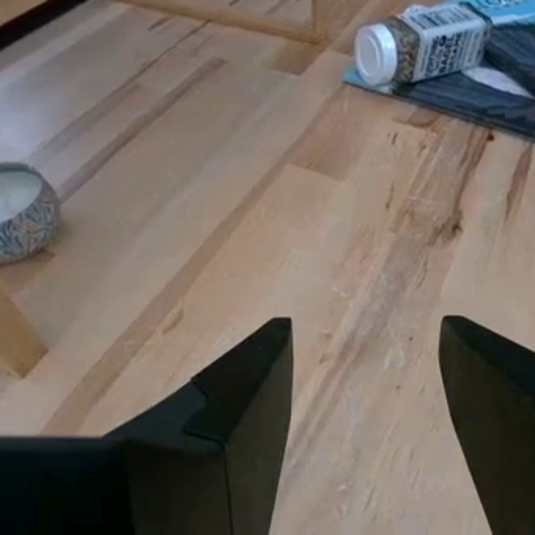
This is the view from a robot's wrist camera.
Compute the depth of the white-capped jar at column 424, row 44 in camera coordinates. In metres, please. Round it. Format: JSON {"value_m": 0.39}
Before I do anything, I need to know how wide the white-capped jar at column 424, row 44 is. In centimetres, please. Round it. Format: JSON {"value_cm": 6}
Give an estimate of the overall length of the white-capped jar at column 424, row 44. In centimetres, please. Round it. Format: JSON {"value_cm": 11}
